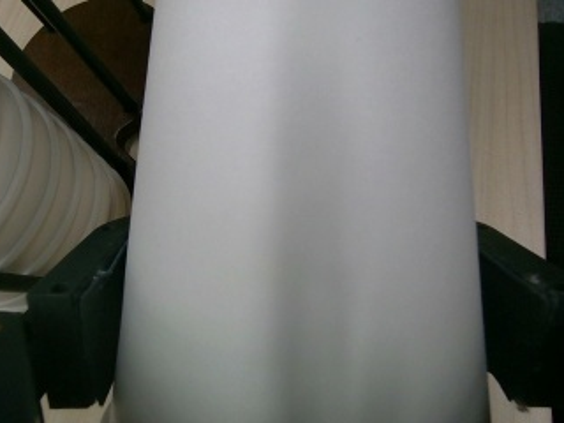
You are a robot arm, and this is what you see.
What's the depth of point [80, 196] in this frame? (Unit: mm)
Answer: Estimated at 150 mm.
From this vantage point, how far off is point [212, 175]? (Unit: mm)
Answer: Around 59 mm.
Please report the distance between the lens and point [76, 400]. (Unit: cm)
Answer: Around 6 cm.
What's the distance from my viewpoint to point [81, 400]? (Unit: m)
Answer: It's about 0.06 m away.
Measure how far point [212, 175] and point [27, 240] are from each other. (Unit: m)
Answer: The distance is about 0.11 m.
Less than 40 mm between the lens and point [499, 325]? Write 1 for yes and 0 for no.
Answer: 0
